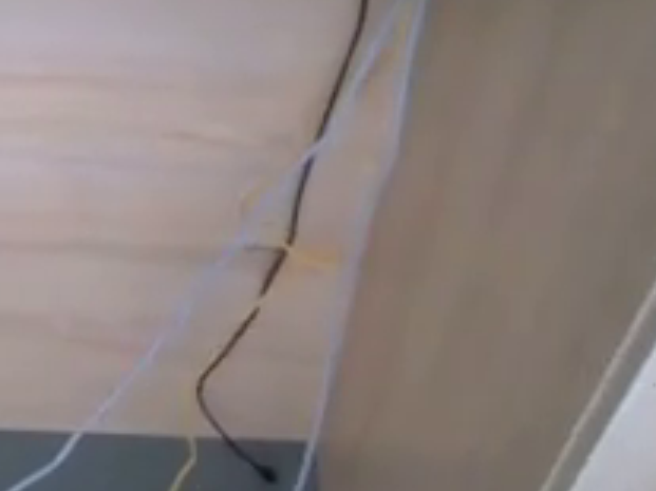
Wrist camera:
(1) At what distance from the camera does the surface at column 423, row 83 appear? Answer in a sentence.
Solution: The camera sees the surface at column 423, row 83 at a depth of 95.3 centimetres.
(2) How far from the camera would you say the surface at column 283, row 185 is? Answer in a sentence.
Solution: The surface at column 283, row 185 has a depth from the camera of 108.1 centimetres.
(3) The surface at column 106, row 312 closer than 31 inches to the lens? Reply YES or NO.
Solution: NO.
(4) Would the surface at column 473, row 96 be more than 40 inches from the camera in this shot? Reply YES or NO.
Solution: NO.
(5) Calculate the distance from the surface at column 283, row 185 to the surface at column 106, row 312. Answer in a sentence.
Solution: The distance of the surface at column 283, row 185 from the surface at column 106, row 312 is about 26.8 centimetres.
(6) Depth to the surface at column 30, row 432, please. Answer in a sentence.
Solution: The estimated depth of the surface at column 30, row 432 from the camera is 130.5 centimetres.
